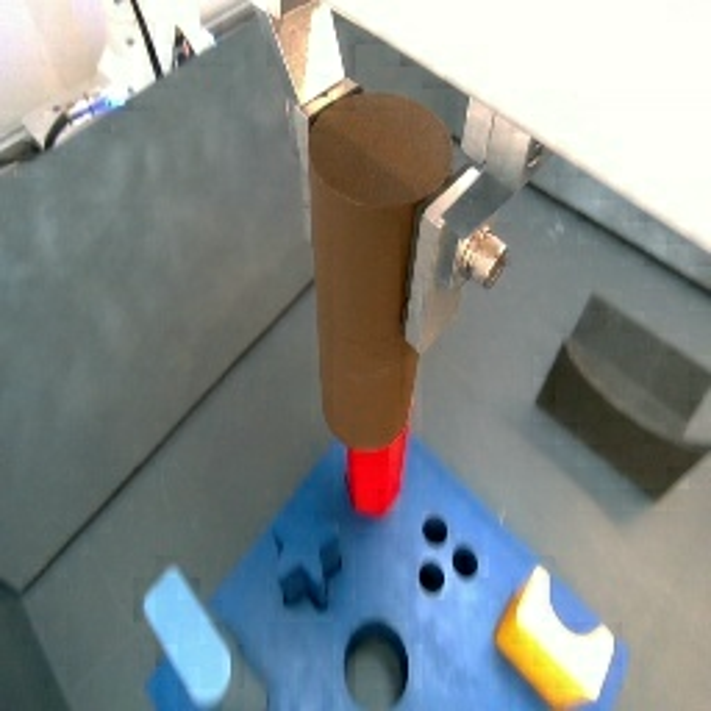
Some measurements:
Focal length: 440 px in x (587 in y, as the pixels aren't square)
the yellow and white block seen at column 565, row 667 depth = 238 mm
